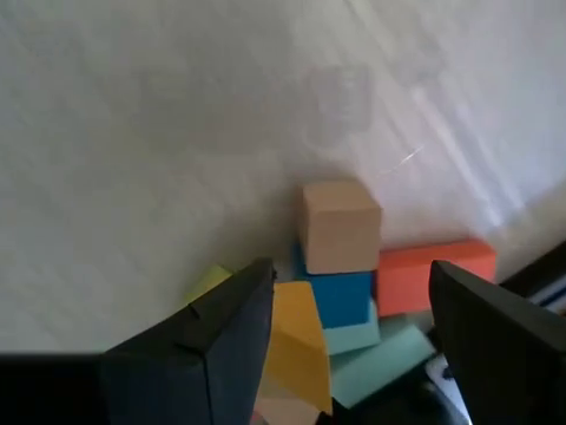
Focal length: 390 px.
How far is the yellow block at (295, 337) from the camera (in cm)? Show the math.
True size ≈ 4.5 cm
Edges: (293, 282), (298, 395)
Size in the image = √((298 − 293)² + (395 − 282)²) = 113 px
Distance from the camera = focal length × true size / size in the image = 390 × 4.5 / 113 = 15.5 cm
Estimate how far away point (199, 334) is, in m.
0.06
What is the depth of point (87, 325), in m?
0.20
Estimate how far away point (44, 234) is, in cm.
17.4
